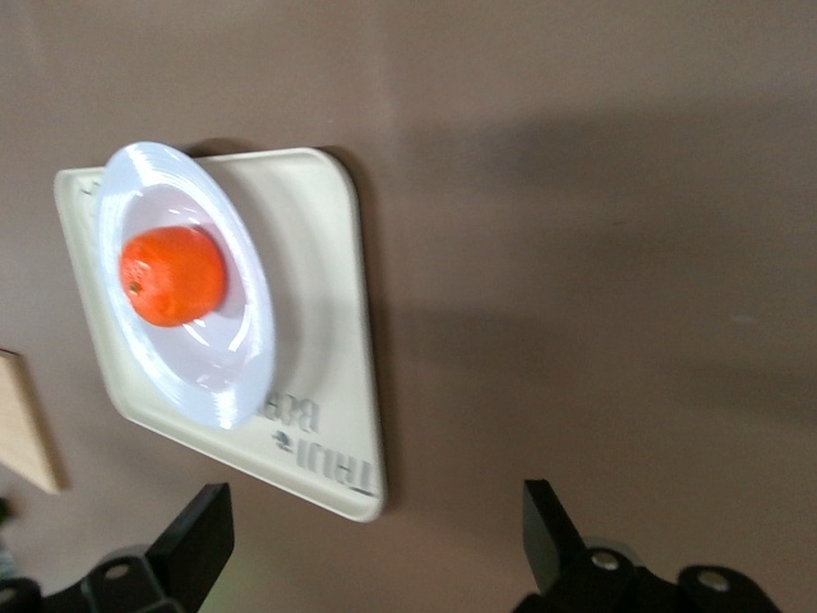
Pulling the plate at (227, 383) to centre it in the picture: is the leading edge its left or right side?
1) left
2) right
2
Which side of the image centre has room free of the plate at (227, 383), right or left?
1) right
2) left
1
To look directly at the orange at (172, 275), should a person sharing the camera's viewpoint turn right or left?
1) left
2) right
1
